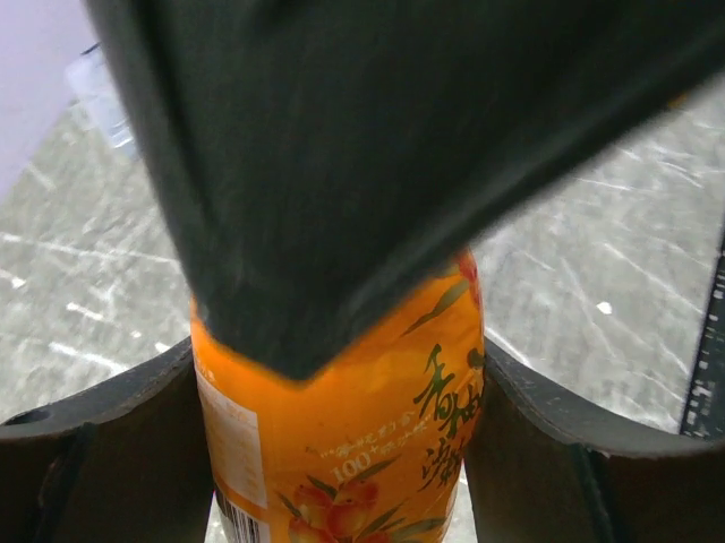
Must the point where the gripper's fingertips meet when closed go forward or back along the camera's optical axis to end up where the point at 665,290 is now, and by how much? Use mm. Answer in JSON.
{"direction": "forward", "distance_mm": 252}

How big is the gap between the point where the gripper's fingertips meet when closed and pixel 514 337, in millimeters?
291

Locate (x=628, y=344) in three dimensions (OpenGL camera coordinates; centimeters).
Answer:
(21.5, -5.9, -39.0)

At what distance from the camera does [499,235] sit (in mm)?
441

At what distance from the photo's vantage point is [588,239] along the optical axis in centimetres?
42.7

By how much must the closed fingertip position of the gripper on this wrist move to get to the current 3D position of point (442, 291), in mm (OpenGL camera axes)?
(19, 15, 58)

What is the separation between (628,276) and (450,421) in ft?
1.236

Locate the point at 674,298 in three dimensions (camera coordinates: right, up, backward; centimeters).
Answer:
(25.8, -2.2, -39.7)

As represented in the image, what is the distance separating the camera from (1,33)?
19.92 inches

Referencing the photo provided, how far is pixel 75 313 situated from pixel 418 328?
0.492 metres

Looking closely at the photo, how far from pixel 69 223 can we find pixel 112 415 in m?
0.534

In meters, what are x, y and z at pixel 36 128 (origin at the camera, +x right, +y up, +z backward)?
(-0.379, 0.167, -0.569)

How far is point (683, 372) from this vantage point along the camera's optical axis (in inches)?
14.77

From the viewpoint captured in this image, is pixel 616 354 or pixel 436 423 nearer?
pixel 436 423

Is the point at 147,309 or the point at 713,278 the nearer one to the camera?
the point at 713,278

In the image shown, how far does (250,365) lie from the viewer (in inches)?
3.37

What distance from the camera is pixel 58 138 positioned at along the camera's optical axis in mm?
574

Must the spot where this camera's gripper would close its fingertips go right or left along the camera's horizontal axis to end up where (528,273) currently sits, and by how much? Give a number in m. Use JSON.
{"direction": "right", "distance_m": 0.149}

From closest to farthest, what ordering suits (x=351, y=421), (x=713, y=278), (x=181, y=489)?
(x=181, y=489), (x=351, y=421), (x=713, y=278)

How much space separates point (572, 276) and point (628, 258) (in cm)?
5.0

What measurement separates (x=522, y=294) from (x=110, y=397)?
380 mm

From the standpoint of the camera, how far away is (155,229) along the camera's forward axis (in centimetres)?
50.4

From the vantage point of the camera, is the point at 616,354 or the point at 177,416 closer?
the point at 177,416

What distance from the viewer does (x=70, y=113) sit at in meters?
0.585

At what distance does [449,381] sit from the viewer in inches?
3.72

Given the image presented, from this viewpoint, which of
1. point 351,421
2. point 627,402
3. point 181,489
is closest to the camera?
point 181,489

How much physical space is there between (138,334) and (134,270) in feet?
0.223
